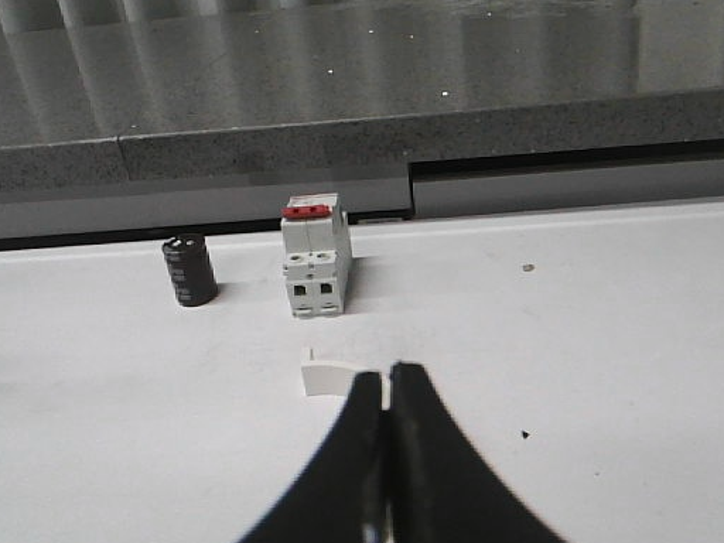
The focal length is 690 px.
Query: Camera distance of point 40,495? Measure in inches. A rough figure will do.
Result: 15 in
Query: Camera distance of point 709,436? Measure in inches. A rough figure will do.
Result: 14 in
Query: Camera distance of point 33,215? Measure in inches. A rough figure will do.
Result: 25 in
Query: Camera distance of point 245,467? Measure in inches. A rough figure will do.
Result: 15 in
